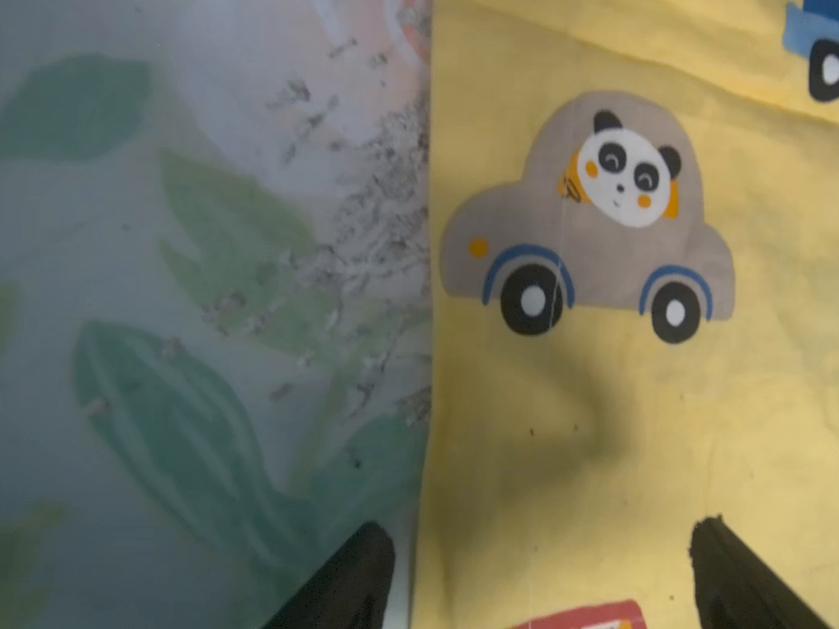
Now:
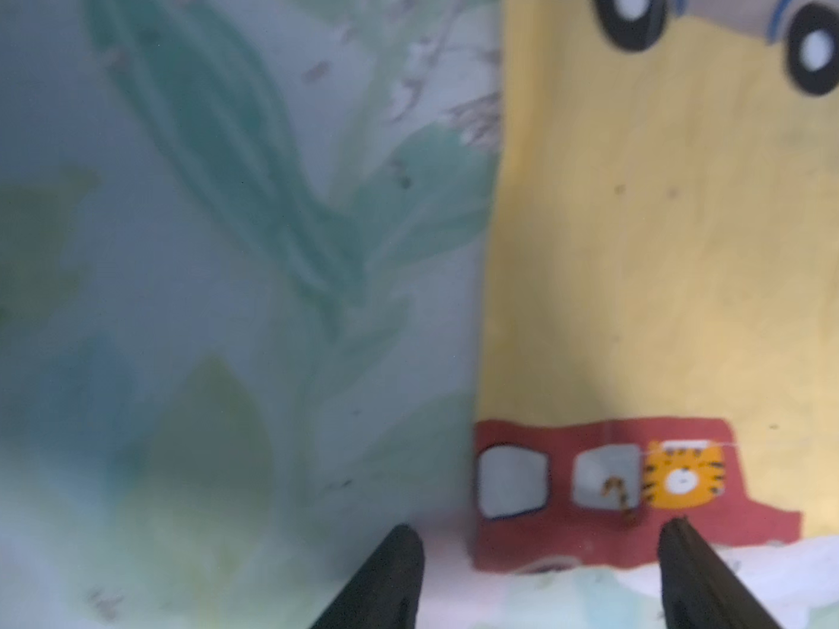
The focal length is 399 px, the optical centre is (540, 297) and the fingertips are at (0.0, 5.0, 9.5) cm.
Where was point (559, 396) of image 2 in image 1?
[488, 607]
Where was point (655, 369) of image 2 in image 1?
[570, 568]
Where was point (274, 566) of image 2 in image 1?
out of view
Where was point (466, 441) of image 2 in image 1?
out of view
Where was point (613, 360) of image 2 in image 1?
[533, 568]
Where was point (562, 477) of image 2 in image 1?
out of view
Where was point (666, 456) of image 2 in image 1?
out of view
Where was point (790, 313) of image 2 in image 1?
[676, 502]
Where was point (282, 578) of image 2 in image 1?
out of view
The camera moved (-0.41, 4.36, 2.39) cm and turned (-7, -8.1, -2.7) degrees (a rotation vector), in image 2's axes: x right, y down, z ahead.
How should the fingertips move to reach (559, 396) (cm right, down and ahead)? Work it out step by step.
Same point in image 1: (488, 607)
Lens distortion: small, but non-square pixels can throw off triangulation
Depth ~ 9.1 cm
Right of the camera ~ 0.4 cm
Down from the camera ~ 2.1 cm
From the fingertips = (right, down, depth) - fingertips = (0.4, 2.1, 9.1) - (0.0, 5.0, 9.5) = (0.4, -2.9, -0.4) cm
Between the fingers? no
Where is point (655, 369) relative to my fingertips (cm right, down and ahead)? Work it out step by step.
Same point in image 1: (570, 568)
Lens distortion: small, but non-square pixels can throw off triangulation
Depth ~ 9.4 cm
Right of the camera = (x - centre x) * depth / focal length = (655 - 540) * 9.4 / 399 = 2.7 cm
Down from the camera = (y - centre y) * depth / focal length = (369 - 297) * 9.4 / 399 = 1.7 cm
From the fingertips = (right, down, depth) - fingertips = (2.7, 1.7, 9.4) - (0.0, 5.0, 9.5) = (2.7, -3.3, -0.1) cm
Between the fingers? no
